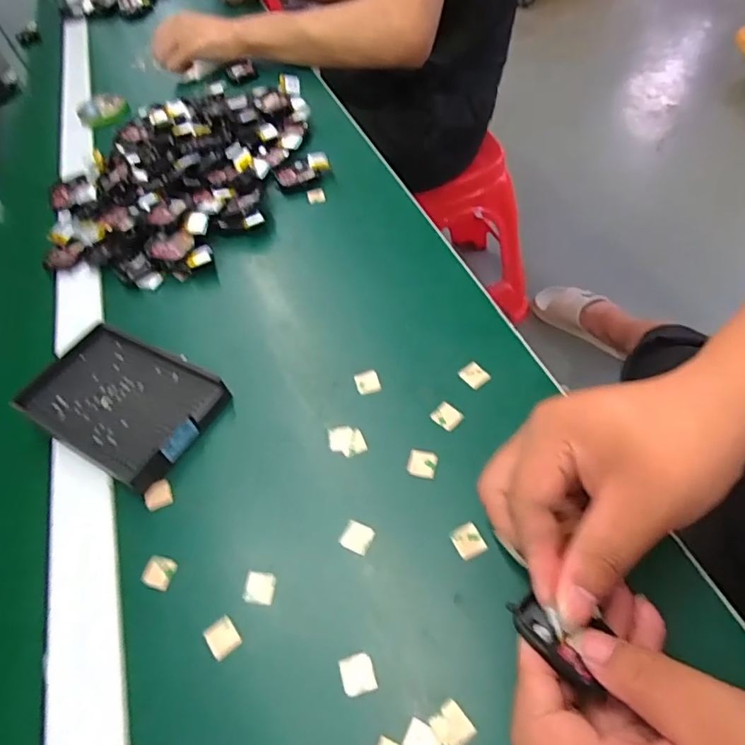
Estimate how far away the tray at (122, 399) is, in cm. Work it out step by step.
Opposite edges: (65, 352), (186, 450)
True size ~ 11.4 cm
Size in the image = sqrt((186 - 65)**2 + (450 - 352)**2) = 156 px
Focal length ~ 540 px
Distance = focal length * true size / size in the image = 540 * 11.4 / 156 = 39.5 cm
